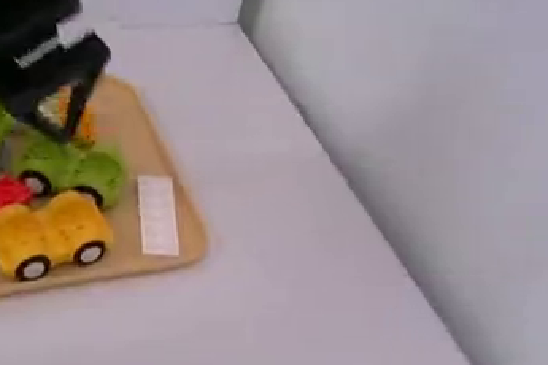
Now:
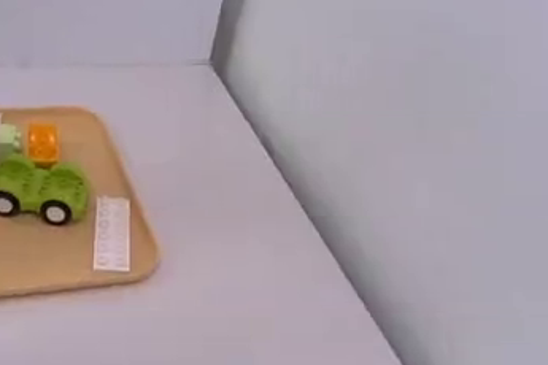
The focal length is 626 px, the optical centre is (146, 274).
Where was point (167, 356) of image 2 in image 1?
[224, 346]
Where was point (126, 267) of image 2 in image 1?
[176, 252]
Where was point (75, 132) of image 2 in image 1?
[108, 104]
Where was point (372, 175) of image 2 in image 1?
[426, 149]
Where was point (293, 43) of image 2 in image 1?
[335, 5]
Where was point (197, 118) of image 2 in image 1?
[232, 85]
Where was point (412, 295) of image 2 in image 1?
[468, 276]
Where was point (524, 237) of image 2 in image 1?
out of view
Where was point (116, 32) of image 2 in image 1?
out of view
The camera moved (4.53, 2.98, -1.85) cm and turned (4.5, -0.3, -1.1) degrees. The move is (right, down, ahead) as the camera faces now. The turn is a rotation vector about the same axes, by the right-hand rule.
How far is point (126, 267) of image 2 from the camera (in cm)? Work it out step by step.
Match in image 1: (176, 252)
Lens distortion: small
Corrected for the turn = (176, 252) rotated by (-4.5, 0.3, 1.1) degrees = (179, 302)
Parallax in x = 179 - 126 = 53 px
Pixels from centre = 179 - 146 = 33 px
Depth = (focal length * move right - pixels from centre * move ahead) / parallax = (626 * 4.53 - 33 * (-1.85)) / 53 = (2835.78 - (-61.05)) / 53 = 2896.83 / 53 = 54.7 cm
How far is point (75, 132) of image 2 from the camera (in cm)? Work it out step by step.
Match in image 1: (108, 104)
Lens distortion: small
Corrected for the turn = (108, 104) rotated by (-4.5, 0.3, 1.1) degrees = (115, 155)
Parallax in x = 115 - 75 = 40 px
Pixels from centre = 115 - 146 = -31 px
Depth = (focal length * move right - pixels from centre * move ahead) / parallax = (626 * 4.53 - (-31) * (-1.85)) / 40 = (2835.78 - 57.35) / 40 = 2778.43 / 40 = 69.5 cm
